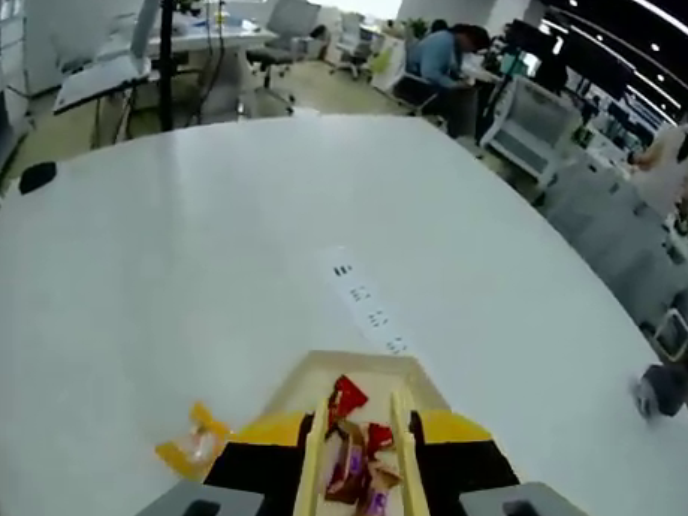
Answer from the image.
camera depth of the yellow packet at pixel column 195, row 446: 229 mm.
estimated 3D distance, the container at pixel column 332, row 379 to the yellow packet at pixel column 195, row 446: 158 mm.
greater camera distance (the surface at column 591, row 171, the surface at column 120, row 296): The surface at column 591, row 171.
the surface at column 231, row 235 ↔ the surface at column 310, row 431 distance: 383 mm.
greater camera distance (the container at pixel column 332, row 379, the surface at column 412, row 265): The surface at column 412, row 265.
camera-to-surface at column 231, row 235 distance: 425 mm.
